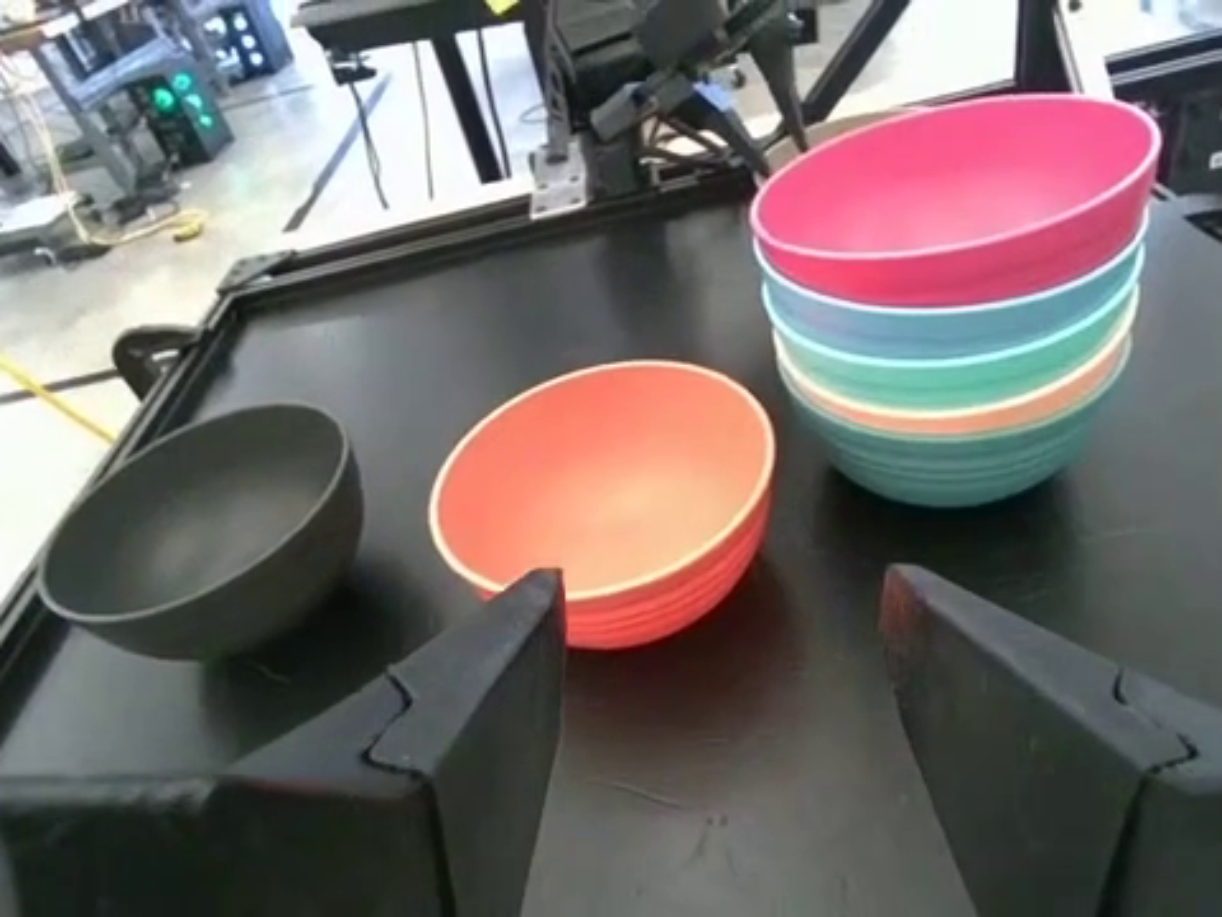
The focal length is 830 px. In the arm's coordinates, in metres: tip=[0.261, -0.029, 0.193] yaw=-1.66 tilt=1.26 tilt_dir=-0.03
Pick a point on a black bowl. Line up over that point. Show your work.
Black bowl: at (217, 533)
Where the gripper would land: below the picture
Offset right in the picture ≈ -0.286 m
Offset up in the picture ≈ 0.256 m
Picture right, in the arm's axes = (cos(yaw), sin(yaw)) = (cos(-1.66), sin(-1.66)) = (-0.089, -0.996)
Picture up, in the arm's axes = (-sin(yaw), cos(yaw)) = (0.996, -0.089)
Move = offset right · picture right + offset up · picture up = -0.286 · (-0.089, -0.996) + 0.256 · (0.996, -0.089) = (0.280, 0.262) m
New position = tip + move = (0.261, -0.029) + (0.280, 0.262) = (0.541, 0.233) m
Distance to move = √(0.280² + 0.262²) = 0.383 m
Lined up to begin with (within 0.02 m)? 0.383 ≥ 0.02, so no
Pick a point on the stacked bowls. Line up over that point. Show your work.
Stacked bowls: at (966, 294)
Where the gripper would land: below the picture
Offset right in the picture ≈ 0.087 m
Offset up in the picture ≈ 0.183 m
Picture right, in the arm's axes = (cos(yaw), sin(yaw)) = (cos(-1.66), sin(-1.66)) = (-0.089, -0.996)
Picture up, in the arm's axes = (-sin(yaw), cos(yaw)) = (0.996, -0.089)
Move = offset right · picture right + offset up · picture up = 0.087 · (-0.089, -0.996) + 0.183 · (0.996, -0.089) = (0.175, -0.103) m
New position = tip + move = (0.261, -0.029) + (0.175, -0.103) = (0.436, -0.132) m
Distance to move = √(0.175² + (-0.103)²) = 0.203 m
Lined up to begin with (within 0.02 m)? 0.203 ≥ 0.02, so no
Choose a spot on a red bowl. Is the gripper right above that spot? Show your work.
Red bowl: at (609, 497)
Where the gripper would land: below the picture
Offset right in the picture ≈ -0.068 m
Offset up in the picture ≈ 0.243 m
Picture right, in the arm's axes = (cos(yaw), sin(yaw)) = (cos(-1.66), sin(-1.66)) = (-0.089, -0.996)
Picture up, in the arm's axes = (-sin(yaw), cos(yaw)) = (0.996, -0.089)
Move = offset right · picture right + offset up · picture up = -0.068 · (-0.089, -0.996) + 0.243 · (0.996, -0.089) = (0.248, 0.046) m
New position = tip + move = (0.261, -0.029) + (0.248, 0.046) = (0.509, 0.017) m
Distance to move = √(0.248² + 0.046²) = 0.252 m
Lined up (within 0.02 m)? 0.252 ≥ 0.02, so no
